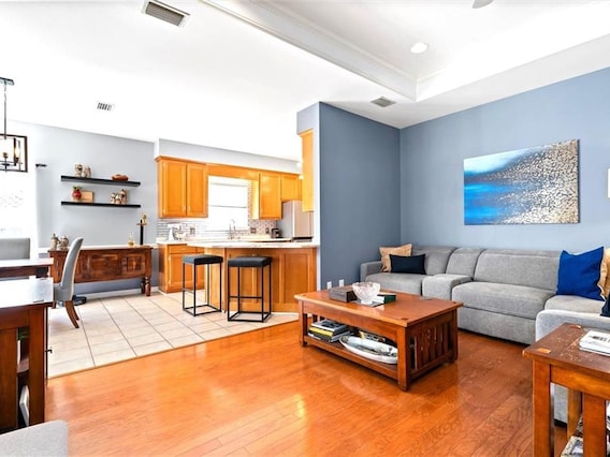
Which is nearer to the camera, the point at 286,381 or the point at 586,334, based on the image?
the point at 586,334

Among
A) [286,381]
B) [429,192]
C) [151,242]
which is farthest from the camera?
[151,242]

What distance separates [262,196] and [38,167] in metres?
3.86

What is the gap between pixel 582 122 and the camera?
131 inches

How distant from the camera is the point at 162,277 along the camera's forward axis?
5.67 m

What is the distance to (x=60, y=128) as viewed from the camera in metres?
5.08

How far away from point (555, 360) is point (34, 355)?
7.62 feet

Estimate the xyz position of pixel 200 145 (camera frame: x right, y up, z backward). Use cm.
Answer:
(-202, 161, -619)

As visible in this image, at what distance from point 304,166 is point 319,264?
1.38 metres

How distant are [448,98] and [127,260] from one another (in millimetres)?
5211

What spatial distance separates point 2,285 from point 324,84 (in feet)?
10.8

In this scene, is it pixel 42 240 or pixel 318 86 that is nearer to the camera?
pixel 318 86

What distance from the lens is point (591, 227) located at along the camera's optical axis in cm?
328

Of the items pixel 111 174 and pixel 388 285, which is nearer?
pixel 388 285

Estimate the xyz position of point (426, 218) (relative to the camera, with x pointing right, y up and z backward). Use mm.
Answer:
(1864, 156, -4835)

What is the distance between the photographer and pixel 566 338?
1.40 m

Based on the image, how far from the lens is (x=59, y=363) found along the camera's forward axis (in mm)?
2642

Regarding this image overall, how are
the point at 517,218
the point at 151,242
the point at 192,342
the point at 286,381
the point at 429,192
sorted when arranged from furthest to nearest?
the point at 151,242, the point at 429,192, the point at 517,218, the point at 192,342, the point at 286,381

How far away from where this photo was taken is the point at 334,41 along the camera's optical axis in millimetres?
3067

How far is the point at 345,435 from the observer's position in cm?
170

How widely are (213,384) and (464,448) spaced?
1.62 m

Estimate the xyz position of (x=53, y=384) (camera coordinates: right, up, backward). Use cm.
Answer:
(-180, -112, -229)

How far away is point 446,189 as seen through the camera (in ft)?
15.0
